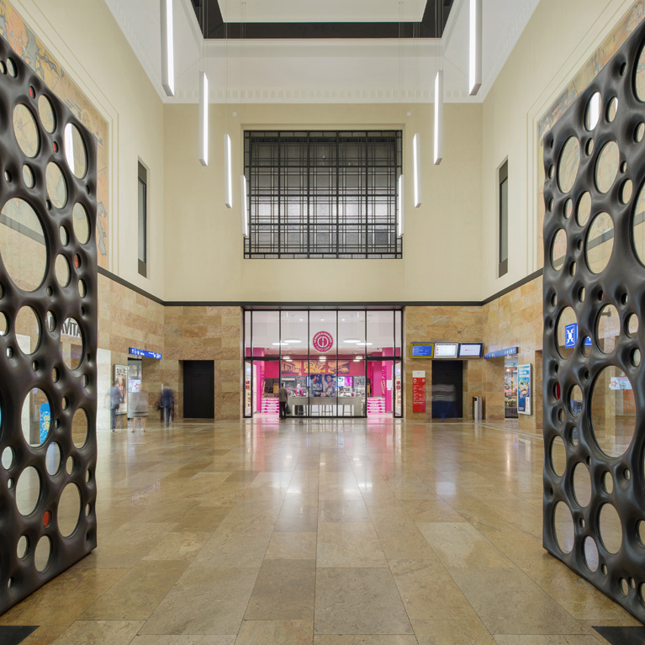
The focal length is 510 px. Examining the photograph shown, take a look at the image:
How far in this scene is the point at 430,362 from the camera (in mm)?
22656

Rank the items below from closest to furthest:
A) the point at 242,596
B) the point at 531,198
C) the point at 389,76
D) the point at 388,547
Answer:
the point at 242,596, the point at 388,547, the point at 531,198, the point at 389,76

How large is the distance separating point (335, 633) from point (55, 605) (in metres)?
1.99

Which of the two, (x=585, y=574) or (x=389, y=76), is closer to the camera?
(x=585, y=574)

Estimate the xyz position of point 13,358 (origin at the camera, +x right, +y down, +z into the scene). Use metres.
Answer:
(-2.18, 0.26, 3.60)

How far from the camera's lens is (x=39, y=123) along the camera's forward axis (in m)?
3.98

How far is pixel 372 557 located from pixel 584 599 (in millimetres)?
1686

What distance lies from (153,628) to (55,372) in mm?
2308

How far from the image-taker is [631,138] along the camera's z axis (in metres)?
3.56

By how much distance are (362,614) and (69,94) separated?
1604cm

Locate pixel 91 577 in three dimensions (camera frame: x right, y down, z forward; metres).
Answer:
(-1.85, 2.04, 4.06)

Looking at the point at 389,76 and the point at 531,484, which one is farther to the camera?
the point at 389,76

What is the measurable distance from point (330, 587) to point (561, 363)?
8.87 ft

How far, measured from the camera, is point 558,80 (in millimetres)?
15865

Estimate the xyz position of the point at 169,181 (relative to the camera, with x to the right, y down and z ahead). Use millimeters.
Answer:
(-6834, -6304, 22797)

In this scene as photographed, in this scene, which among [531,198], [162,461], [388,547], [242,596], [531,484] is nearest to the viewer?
[242,596]

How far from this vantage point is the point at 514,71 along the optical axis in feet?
63.2

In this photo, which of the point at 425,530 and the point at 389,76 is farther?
the point at 389,76

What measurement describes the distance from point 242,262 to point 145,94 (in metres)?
7.75

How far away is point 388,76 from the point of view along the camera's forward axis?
22.1 m

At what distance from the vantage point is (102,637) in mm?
3103

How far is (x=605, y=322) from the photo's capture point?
1189cm

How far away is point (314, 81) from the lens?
888 inches
